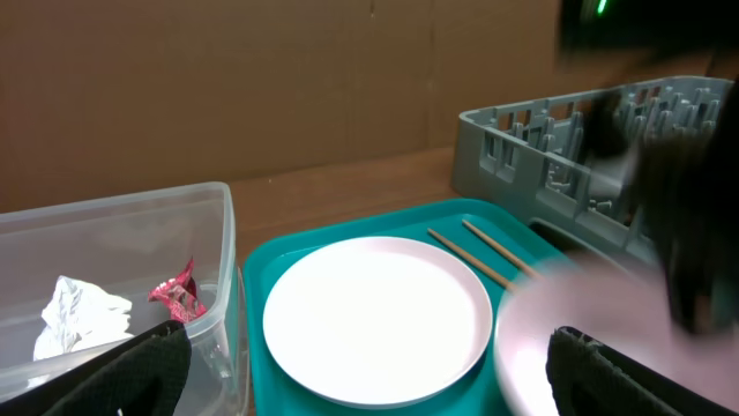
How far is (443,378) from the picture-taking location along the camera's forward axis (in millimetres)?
261

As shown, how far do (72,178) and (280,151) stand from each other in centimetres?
29.0

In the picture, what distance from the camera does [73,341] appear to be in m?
0.27

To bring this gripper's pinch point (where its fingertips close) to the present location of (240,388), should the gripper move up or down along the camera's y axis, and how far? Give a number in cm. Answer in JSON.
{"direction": "down", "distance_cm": 9.0}

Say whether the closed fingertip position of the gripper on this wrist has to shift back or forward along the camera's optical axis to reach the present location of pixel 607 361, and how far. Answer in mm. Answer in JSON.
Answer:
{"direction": "back", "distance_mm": 21}

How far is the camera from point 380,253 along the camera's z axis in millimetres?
383

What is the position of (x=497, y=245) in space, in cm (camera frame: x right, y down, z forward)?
(13.5, 3.8, 40.0)

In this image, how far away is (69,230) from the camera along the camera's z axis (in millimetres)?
316

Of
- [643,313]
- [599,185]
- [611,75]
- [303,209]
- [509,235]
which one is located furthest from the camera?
[611,75]

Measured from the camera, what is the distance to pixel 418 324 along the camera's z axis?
0.31 metres

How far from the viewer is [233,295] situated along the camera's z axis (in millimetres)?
243

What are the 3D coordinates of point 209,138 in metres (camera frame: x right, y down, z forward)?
(-0.237, -0.105, 0.552)

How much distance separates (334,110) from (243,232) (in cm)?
24.6

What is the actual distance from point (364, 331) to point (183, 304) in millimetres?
139

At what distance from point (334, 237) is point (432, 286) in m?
0.13

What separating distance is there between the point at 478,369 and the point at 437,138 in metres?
0.46

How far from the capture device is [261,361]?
283 mm

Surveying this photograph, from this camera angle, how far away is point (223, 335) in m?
0.20

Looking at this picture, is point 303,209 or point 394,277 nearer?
point 394,277

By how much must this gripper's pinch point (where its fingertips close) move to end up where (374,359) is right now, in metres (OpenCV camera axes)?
(0.004, 0.079, 0.186)

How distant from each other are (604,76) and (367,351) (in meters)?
0.72

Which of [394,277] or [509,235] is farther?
[509,235]

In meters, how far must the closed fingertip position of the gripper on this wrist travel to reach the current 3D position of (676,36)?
0.15

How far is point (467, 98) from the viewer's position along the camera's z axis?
2.128 feet

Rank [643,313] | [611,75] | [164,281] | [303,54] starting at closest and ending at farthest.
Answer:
[643,313] → [164,281] → [303,54] → [611,75]

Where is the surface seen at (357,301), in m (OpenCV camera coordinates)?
(-0.012, 0.082, 0.335)

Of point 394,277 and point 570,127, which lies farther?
point 570,127
